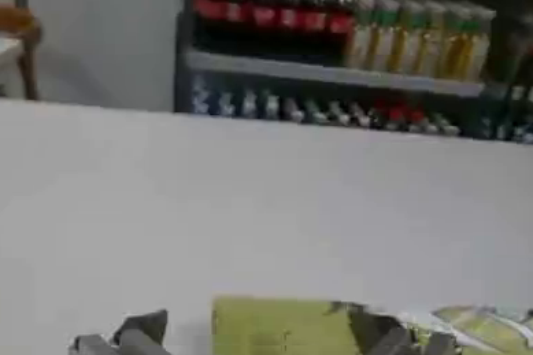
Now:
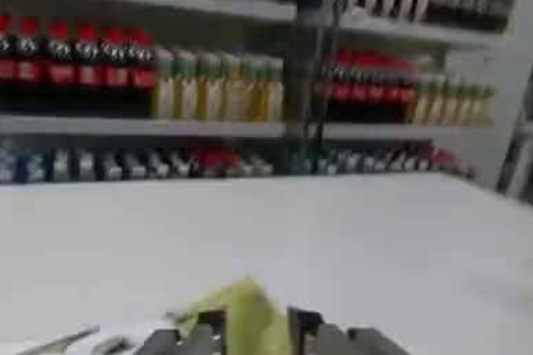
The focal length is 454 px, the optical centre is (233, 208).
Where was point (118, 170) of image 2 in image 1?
[300, 114]
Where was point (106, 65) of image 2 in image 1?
[306, 9]
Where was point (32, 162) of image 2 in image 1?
[224, 99]
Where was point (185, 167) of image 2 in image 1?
[366, 119]
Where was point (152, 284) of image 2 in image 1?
[398, 226]
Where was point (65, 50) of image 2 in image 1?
out of view
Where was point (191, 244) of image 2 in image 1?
[424, 196]
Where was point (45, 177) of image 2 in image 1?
[235, 113]
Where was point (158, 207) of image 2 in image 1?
[383, 156]
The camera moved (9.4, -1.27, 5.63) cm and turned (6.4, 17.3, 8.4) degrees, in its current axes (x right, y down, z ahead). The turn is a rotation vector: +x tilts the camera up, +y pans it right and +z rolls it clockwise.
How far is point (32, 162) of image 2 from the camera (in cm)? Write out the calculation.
Match in image 1: (224, 99)
Lens distortion: small
Corrected for the turn = (224, 99) rotated by (-6.4, -17.3, -8.4) degrees = (71, 160)
Disparity in x = 71 - 32 = 39 px
Pixels from centre = 71 - 233 = -162 px
Depth = (focal length × move right - pixels from centre × move ahead) / disparity = (454 × 9.4 - (-162) × 5.63) / 39 = (4267.6 - (-912.06)) / 39 = 5179.66 / 39 = 132.8 cm
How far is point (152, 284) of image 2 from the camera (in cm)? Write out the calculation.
Match in image 1: (398, 226)
Lens distortion: small
Corrected for the turn = (398, 226) rotated by (-6.4, -17.3, -8.4) degrees = (260, 261)
Disparity in x = 260 - 152 = 108 px
Pixels from centre = 260 - 233 = 27 px
Depth = (focal length × move right - pixels from centre × move ahead) / disparity = (454 × 9.4 - 27 × 5.63) / 108 = (4267.6 - 152.01) / 108 = 4115.59 / 108 = 38.1 cm
